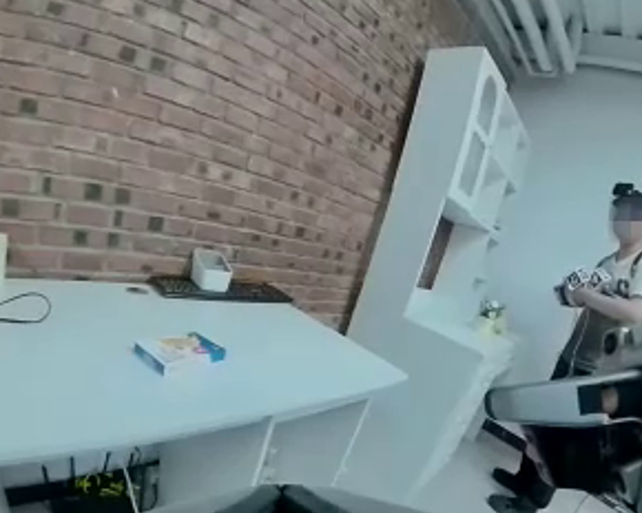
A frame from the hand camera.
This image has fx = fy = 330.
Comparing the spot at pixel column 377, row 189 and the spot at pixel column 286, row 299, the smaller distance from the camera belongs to the spot at pixel column 286, row 299.
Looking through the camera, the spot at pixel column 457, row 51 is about 1.3 metres away.
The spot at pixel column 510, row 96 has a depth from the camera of 2.3 metres.
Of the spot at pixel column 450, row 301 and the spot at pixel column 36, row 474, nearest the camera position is the spot at pixel column 36, row 474.
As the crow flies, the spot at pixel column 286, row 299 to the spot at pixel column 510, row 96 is 2.3 metres.
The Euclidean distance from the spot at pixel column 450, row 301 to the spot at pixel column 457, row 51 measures 1.2 metres.
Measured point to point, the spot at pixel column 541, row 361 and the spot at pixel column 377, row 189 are 1.5 metres apart.
